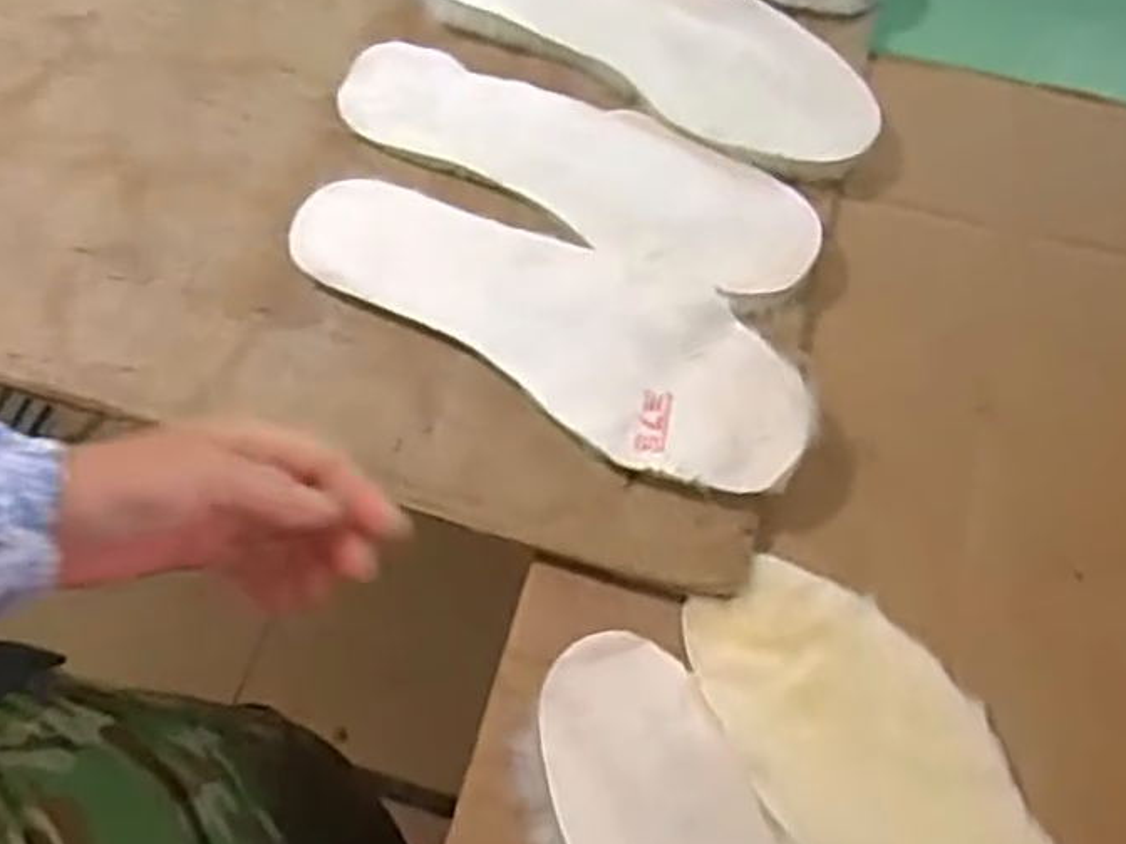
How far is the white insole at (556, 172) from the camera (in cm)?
59.7
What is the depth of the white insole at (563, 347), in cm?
54.3
